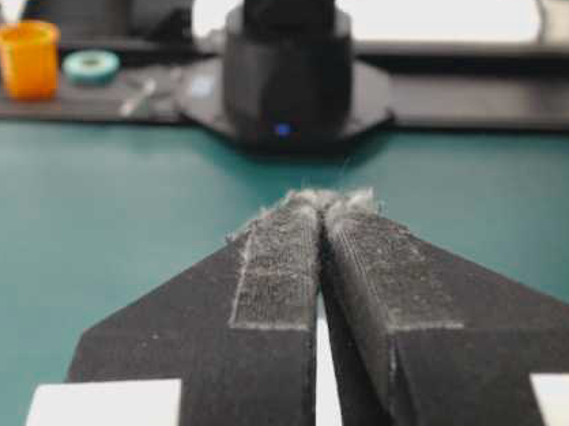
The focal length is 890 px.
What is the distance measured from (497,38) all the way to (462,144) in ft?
0.845

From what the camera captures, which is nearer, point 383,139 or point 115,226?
point 115,226

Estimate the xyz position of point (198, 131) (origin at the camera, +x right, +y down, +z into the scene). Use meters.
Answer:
(-0.076, -0.072, 0.773)

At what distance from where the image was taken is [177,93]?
0.789 metres

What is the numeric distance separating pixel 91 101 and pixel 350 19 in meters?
0.247

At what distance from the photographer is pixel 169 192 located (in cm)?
68.9

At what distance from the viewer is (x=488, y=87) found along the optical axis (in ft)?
2.846

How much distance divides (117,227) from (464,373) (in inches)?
22.79

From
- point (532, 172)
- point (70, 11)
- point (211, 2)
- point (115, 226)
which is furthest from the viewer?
point (70, 11)

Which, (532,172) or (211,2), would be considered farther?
(211,2)

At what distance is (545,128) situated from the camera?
796mm

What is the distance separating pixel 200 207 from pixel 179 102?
0.462 ft

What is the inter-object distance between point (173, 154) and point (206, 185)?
5.7 centimetres

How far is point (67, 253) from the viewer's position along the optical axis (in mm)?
618

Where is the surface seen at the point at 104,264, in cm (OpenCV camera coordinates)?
(-12.4, 3.6, 60.9)

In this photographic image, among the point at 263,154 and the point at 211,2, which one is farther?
the point at 211,2

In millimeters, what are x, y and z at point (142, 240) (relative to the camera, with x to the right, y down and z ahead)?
(-102, 20, 636)

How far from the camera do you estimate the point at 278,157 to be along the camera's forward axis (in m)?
0.740

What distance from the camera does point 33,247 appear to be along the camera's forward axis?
0.622 metres

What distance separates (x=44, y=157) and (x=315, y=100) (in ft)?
0.748

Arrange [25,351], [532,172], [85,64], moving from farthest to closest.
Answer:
[85,64], [532,172], [25,351]

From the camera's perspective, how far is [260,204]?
679 millimetres

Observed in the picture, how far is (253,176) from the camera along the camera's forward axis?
2.341 ft
